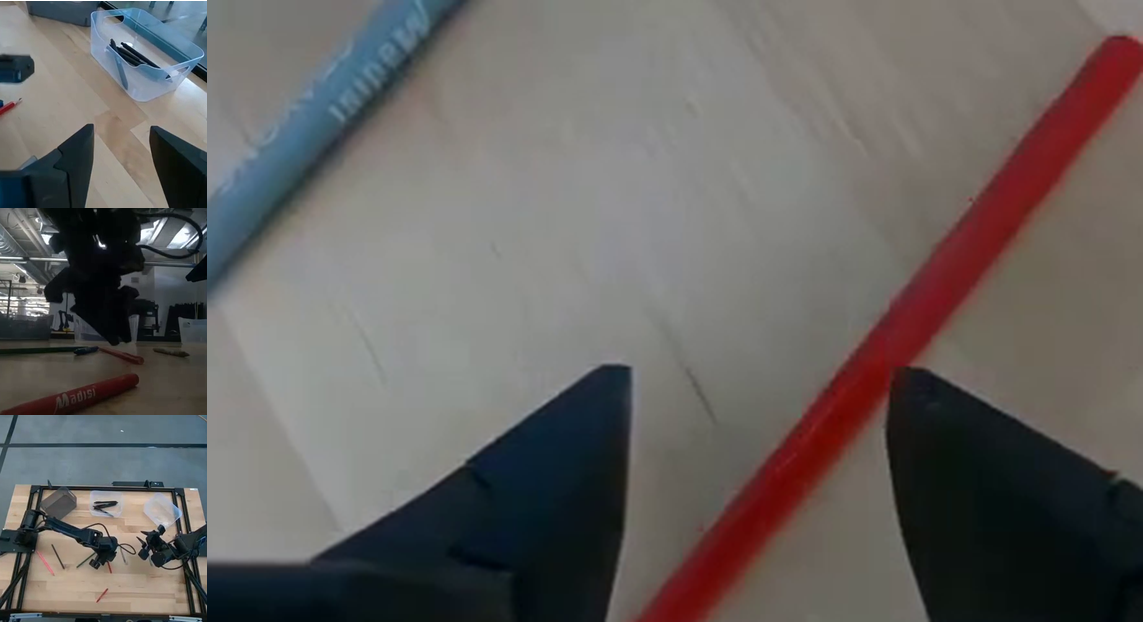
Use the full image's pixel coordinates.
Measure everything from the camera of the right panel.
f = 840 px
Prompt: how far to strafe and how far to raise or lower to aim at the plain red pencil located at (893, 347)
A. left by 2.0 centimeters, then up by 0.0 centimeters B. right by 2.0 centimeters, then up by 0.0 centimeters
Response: B

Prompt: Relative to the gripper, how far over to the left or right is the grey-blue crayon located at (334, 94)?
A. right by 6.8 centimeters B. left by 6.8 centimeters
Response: B

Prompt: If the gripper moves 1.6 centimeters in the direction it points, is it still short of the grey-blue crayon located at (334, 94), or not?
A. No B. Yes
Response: B

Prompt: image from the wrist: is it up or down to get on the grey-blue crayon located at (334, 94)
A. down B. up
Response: B

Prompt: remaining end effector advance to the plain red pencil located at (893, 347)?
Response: 1.7 centimeters

